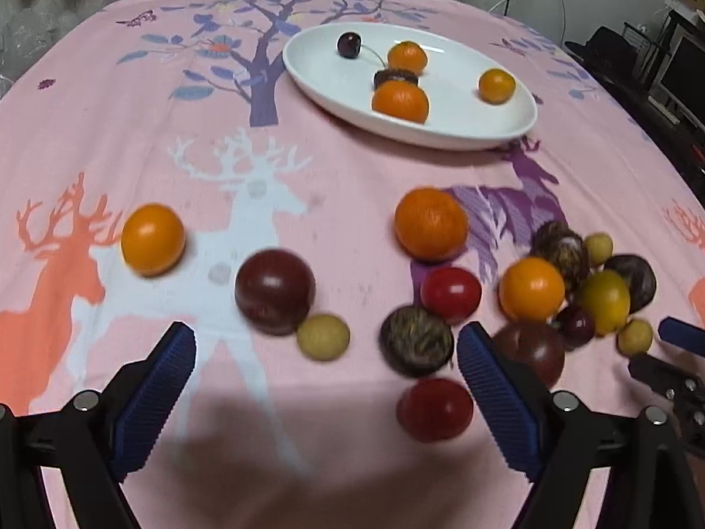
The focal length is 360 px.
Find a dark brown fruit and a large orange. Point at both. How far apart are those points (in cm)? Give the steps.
Dark brown fruit: pixel (273, 280), depth ≈ 15.4 cm
Large orange: pixel (530, 285), depth ≈ 16.8 cm
Gap across the image ≈ 13.2 cm
Depth gap = 16.8 - 15.4 = 1.4 cm
Distance = √(gap across the image² + depth gap²) = √(13.2² + 1.4²) = 13.3 cm
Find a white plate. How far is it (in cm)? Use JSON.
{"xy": [462, 121], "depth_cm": 31.0}
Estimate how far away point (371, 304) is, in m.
0.188
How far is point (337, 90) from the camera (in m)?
0.320
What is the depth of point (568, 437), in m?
0.054
